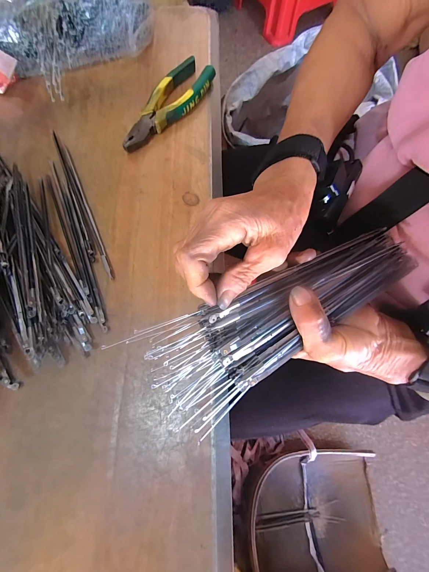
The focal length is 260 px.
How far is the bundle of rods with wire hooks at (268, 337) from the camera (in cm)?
22.4
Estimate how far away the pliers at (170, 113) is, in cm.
32.6
